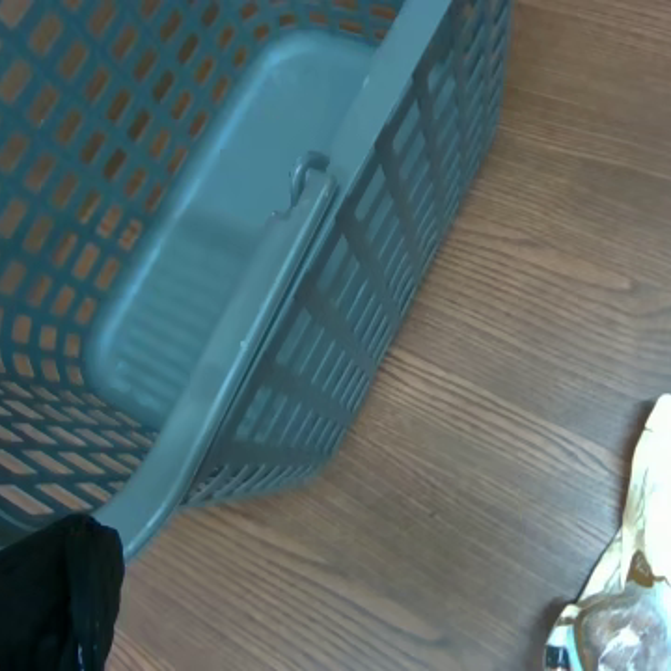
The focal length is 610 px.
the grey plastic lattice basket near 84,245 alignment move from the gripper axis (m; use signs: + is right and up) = [-0.236, -0.064]
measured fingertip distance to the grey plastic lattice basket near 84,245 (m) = 0.437
